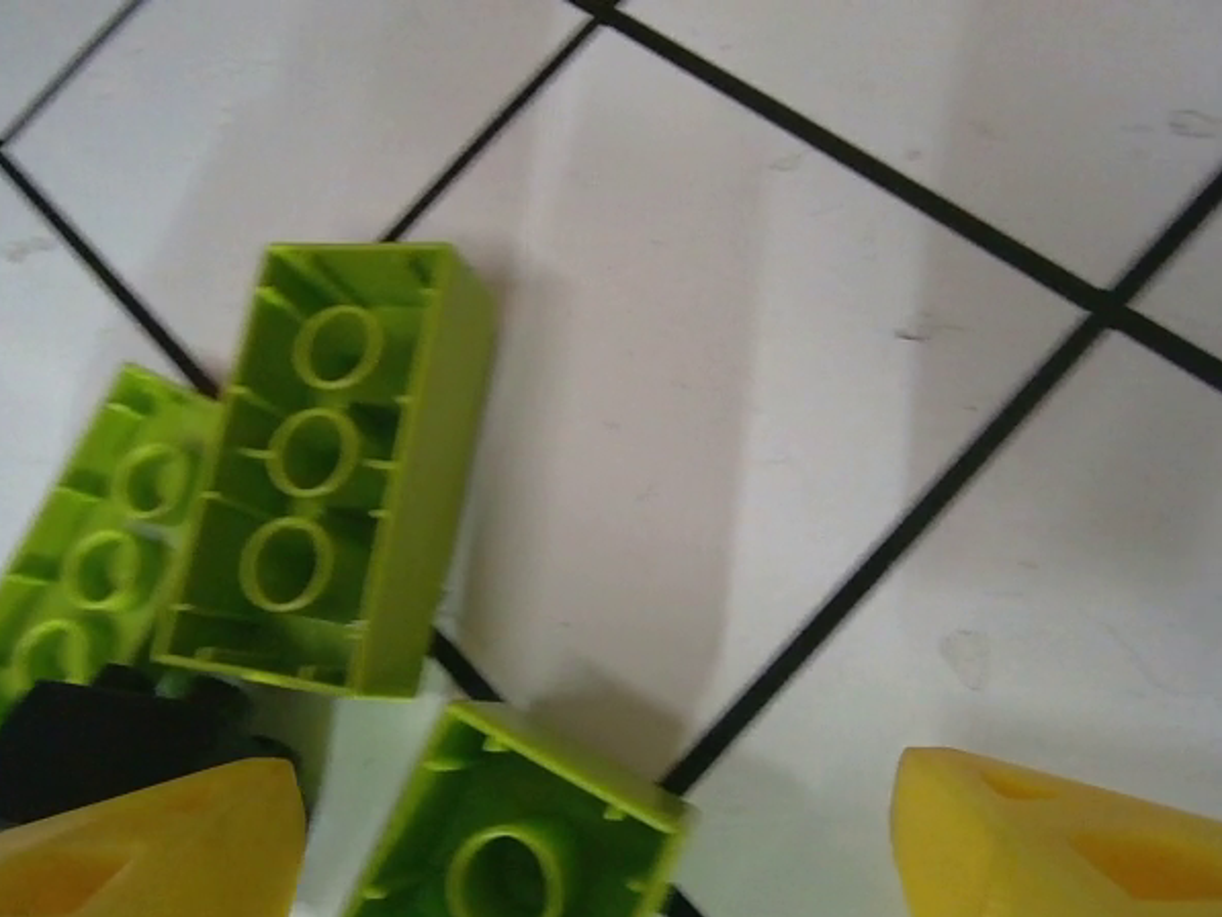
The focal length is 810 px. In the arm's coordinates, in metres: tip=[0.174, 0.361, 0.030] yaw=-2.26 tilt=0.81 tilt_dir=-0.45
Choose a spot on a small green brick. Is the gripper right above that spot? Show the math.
Small green brick: pixel (514, 870)
Where the gripper would land: (602, 796)
Error right in the picture ≈ -0.014 m
Error up in the picture ≈ -0.009 m
Picture right, in the arm's axes = (cos(yaw), sin(yaw)) = (cos(-2.26), sin(-2.26)) = (-0.636, -0.772)
Picture up, in the arm's axes = (-sin(yaw), cos(yaw)) = (0.772, -0.636)
Move = error right × picture right + error up × picture up = -0.014 × (-0.636, -0.772) + (-0.009) × (0.772, -0.636) = (0.002, 0.017) m
Goal = tip + move = (0.174, 0.361) + (0.002, 0.017) = (0.176, 0.378) m
Length of the move = √(0.002² + 0.017²) = 0.017 m
Lined up (within 0.02 m)? 0.017 < 0.02, so yes
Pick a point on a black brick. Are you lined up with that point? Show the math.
Black brick: pixel (95, 748)
Where the gripper would land: (602, 796)
Error right in the picture ≈ -0.063 m
Error up in the picture ≈ 0.007 m
Picture right, in the arm's axes = (cos(yaw), sin(yaw)) = (cos(-2.26), sin(-2.26)) = (-0.636, -0.772)
Picture up, in the arm's axes = (-sin(yaw), cos(yaw)) = (0.772, -0.636)
Move = error right × picture right + error up × picture up = -0.063 × (-0.636, -0.772) + 0.007 × (0.772, -0.636) = (0.045, 0.044) m
Goal = tip + move = (0.174, 0.361) + (0.045, 0.044) = (0.219, 0.405) m
Length of the move = √(0.045² + 0.044²) = 0.063 m
Lined up (within 0.02 m)? 0.063 ≥ 0.02, so no
